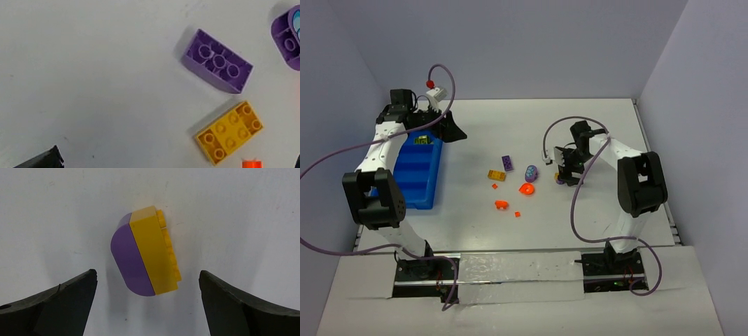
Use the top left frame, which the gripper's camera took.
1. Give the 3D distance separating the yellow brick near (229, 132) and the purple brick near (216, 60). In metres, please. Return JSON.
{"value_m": 0.068}
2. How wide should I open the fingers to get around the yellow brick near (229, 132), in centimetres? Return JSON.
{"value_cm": 3.3}
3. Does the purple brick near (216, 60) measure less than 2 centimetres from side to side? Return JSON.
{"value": false}
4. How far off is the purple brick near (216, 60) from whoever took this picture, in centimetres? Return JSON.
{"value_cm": 37.6}
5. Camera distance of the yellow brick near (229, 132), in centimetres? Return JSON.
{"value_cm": 36.3}
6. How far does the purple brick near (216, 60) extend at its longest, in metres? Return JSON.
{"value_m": 0.062}
